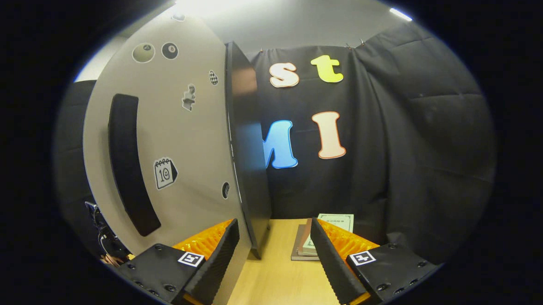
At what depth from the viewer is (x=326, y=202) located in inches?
29.43

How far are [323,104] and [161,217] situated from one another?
2.840 ft

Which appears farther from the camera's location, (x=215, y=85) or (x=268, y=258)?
(x=268, y=258)

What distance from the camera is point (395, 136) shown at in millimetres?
549

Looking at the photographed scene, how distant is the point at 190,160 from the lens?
23.1 centimetres

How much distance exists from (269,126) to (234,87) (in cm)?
45.9

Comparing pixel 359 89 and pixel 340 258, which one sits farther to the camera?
pixel 359 89

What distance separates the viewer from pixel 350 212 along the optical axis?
2.271 feet

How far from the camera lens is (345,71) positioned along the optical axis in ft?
2.33

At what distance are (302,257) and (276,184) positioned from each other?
0.48m

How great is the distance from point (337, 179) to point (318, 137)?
0.913 feet

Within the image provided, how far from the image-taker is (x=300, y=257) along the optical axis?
0.42 metres

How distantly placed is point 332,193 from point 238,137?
62.3 centimetres

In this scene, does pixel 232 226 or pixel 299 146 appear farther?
pixel 299 146

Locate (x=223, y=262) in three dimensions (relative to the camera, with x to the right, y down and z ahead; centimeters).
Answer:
(-3.6, 9.1, 7.5)

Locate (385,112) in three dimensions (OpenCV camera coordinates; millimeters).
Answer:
(599, -250, 589)

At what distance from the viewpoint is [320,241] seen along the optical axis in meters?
0.10

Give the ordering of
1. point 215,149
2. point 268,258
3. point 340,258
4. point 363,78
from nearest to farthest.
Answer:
point 340,258 → point 215,149 → point 268,258 → point 363,78

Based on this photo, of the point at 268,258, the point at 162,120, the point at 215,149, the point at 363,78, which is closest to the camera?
the point at 162,120

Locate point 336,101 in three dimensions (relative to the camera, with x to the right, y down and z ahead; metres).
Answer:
(0.365, -0.334, 0.741)

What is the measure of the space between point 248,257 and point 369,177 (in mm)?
741

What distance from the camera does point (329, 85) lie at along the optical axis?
29.66 inches

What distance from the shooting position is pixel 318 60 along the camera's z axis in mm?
777
